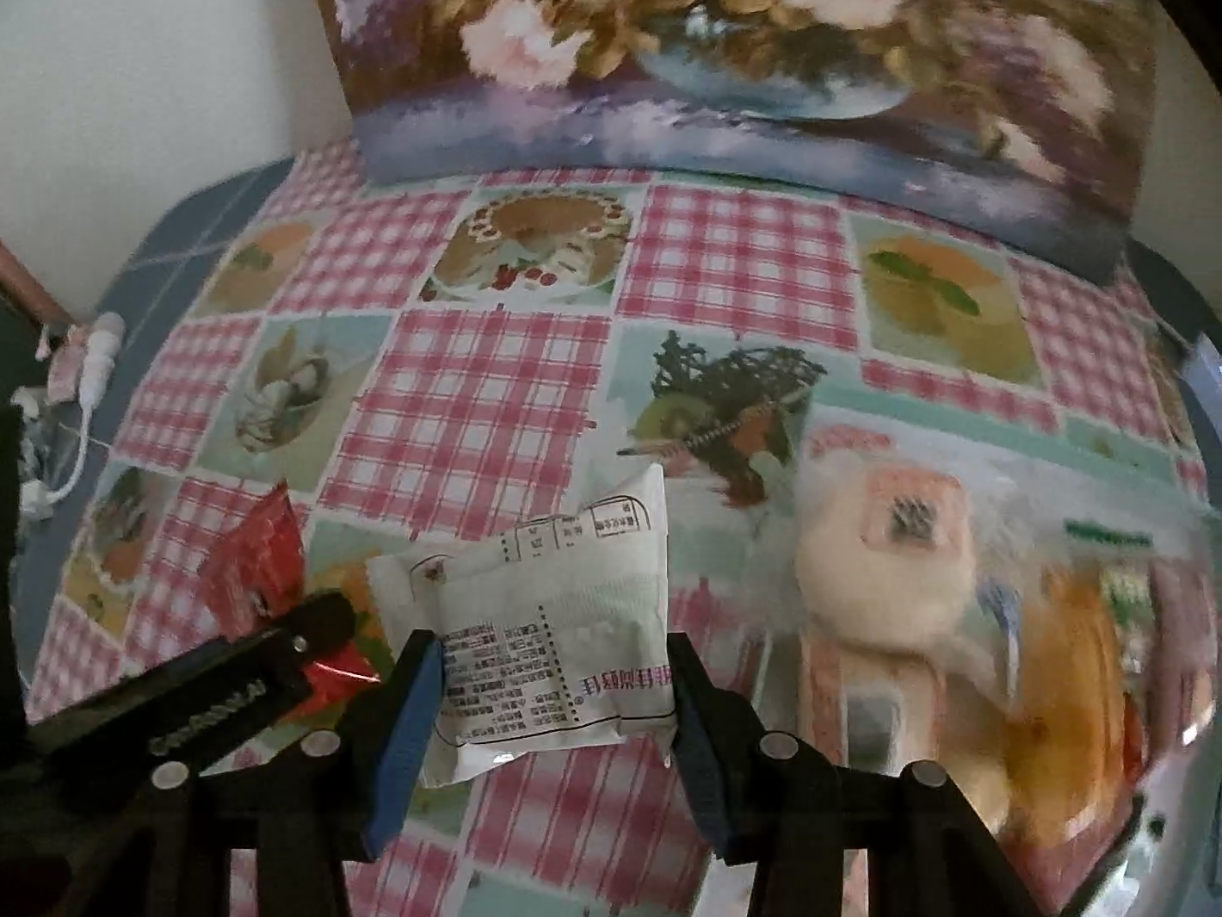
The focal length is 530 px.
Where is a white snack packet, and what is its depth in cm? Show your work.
Location: (551, 629)
Edge pixels: (516, 526), (572, 748)
Apparent span = √((572 - 516)² + (748 - 526)²) = 229 px
Physical span ≈ 5.3 cm
Distance from the camera = focal length × physical span / apparent span = 530 × 5.3 / 229 = 12.3 cm
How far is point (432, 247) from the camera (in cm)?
30.7
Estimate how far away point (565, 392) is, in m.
0.239
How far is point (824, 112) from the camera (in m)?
0.218
